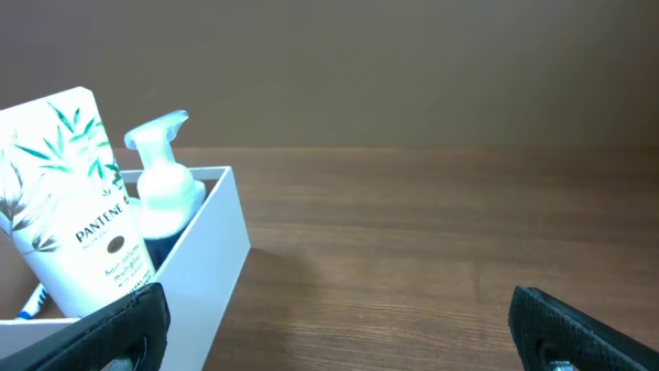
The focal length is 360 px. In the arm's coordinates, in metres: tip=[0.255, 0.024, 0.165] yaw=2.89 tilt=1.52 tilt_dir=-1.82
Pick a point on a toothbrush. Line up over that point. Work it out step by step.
Toothbrush: at (37, 298)
Where the gripper would land: below the picture
Error right in the picture ≈ -0.276 m
Error up in the picture ≈ 0.151 m
Picture right, in the arm's axes = (cos(yaw), sin(yaw)) = (cos(2.89), sin(2.89)) = (-0.969, 0.249)
Picture up, in the arm's axes = (-sin(yaw), cos(yaw)) = (-0.249, -0.969)
Move = error right × picture right + error up × picture up = -0.276 × (-0.969, 0.249) + 0.151 × (-0.249, -0.969) = (0.230, -0.215) m
New position = tip + move = (0.255, 0.024) + (0.230, -0.215) = (0.485, -0.191) m
Length of the move = √(0.230² + (-0.215)²) = 0.315 m
Lined up before moving (within 0.02 m)? 0.315 ≥ 0.02, so no
